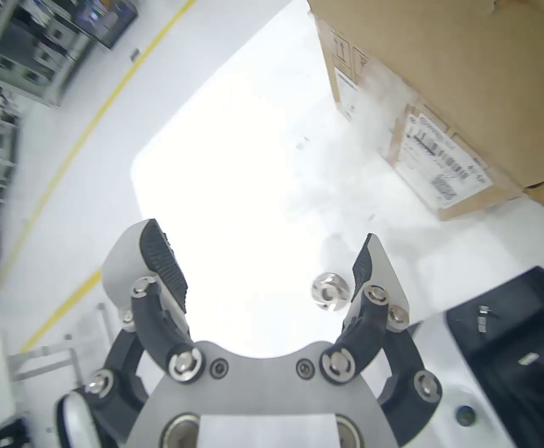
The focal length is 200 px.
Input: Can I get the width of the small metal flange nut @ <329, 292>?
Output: about 6 cm
